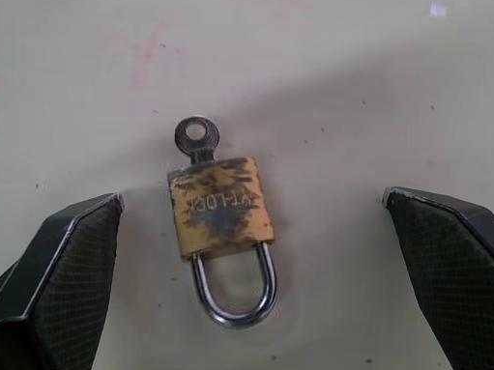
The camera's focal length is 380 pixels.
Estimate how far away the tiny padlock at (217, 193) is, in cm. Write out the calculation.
Physical size ≈ 5.7 cm
Endpoints: (203, 117), (243, 326)
Size in pixels = √((243 - 203)² + (326 - 117)²) = 213 px
Depth = focal length · physical size / size in pixels = 380 · 5.7 / 213 = 10.2 cm
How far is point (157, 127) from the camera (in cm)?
11.2
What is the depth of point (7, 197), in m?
0.11
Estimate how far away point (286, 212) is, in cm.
10.3
